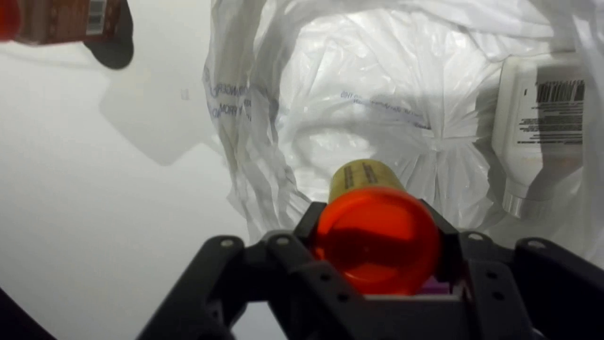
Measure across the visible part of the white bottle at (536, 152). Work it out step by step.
Actual size ≈ 12.0 cm
Edge pixels: (534, 218), (540, 55)
Size in pixels = √((540 - 534)² + (218 - 55)²) = 163 px
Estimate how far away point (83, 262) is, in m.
0.444
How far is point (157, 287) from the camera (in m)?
0.437
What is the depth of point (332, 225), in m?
0.140
